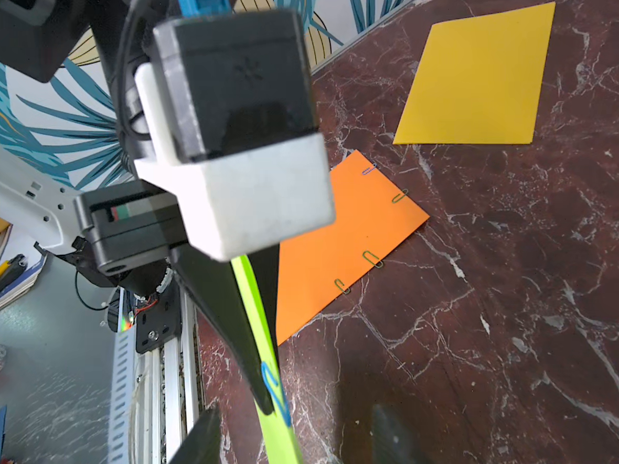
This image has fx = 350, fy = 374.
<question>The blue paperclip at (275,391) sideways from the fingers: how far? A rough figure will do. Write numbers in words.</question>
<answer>Left by nine millimetres</answer>
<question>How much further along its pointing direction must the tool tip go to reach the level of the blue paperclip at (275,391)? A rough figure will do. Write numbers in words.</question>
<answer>Thirty-eight millimetres</answer>
